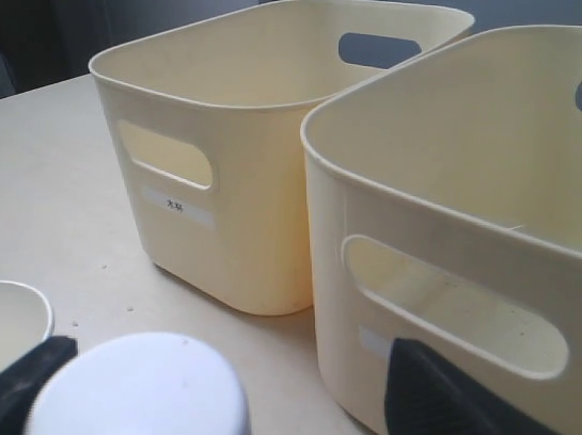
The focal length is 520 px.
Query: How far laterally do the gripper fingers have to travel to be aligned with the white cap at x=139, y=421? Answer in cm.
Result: left by 1.5 cm
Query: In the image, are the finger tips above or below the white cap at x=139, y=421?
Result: above
